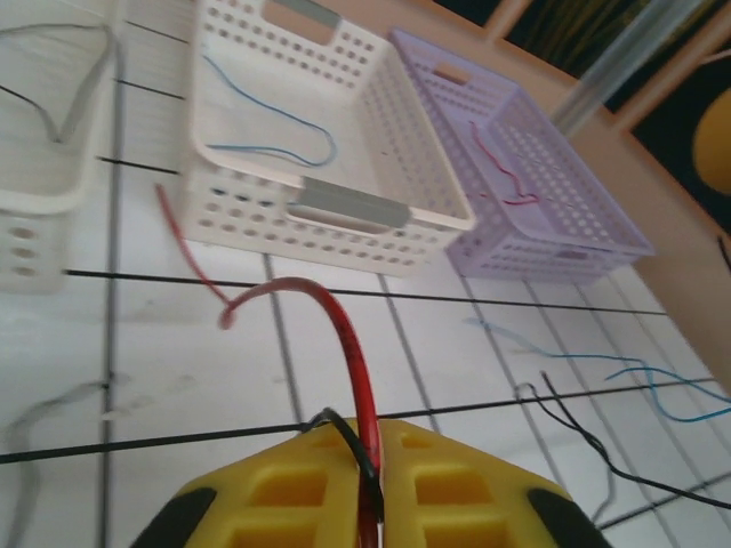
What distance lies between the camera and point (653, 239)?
2.350ft

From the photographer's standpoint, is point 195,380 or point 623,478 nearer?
point 195,380

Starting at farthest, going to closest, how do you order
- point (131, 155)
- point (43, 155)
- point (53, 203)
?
1. point (131, 155)
2. point (43, 155)
3. point (53, 203)

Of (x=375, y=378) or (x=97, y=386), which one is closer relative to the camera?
(x=97, y=386)

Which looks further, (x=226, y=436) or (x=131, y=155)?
(x=131, y=155)

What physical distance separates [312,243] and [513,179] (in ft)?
1.392

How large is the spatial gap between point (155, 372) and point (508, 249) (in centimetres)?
30.4

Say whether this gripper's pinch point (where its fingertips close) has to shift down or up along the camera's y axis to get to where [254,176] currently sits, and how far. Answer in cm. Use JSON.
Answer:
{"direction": "up", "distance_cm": 9.0}

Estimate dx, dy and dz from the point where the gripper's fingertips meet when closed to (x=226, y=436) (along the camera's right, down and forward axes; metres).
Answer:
(-0.074, 0.051, 0.145)

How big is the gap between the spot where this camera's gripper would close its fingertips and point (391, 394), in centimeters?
22.2

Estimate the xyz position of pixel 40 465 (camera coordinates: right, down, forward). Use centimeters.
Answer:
(-13.9, 8.1, 19.3)

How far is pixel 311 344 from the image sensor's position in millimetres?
303

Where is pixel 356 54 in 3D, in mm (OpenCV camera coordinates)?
(-7, -248, 500)

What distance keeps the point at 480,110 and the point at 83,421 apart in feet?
2.140

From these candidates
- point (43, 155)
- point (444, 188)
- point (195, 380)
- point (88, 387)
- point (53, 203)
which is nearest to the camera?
point (53, 203)

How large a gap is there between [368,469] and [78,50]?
425 millimetres

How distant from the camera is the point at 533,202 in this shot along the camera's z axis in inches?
24.71

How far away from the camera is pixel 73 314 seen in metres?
0.238

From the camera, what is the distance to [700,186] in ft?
2.197

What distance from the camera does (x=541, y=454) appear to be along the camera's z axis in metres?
0.345

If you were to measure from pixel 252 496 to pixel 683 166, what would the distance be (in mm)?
833

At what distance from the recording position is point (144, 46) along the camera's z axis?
41.2 centimetres

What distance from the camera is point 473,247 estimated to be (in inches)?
16.49

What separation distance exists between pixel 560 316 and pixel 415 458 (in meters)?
0.460

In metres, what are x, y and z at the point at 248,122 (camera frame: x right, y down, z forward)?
(-0.106, -0.142, 0.415)

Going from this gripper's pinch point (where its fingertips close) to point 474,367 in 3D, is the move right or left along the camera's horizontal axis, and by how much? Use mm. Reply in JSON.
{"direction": "right", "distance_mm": 89}

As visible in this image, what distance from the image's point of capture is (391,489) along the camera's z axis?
0.212ft
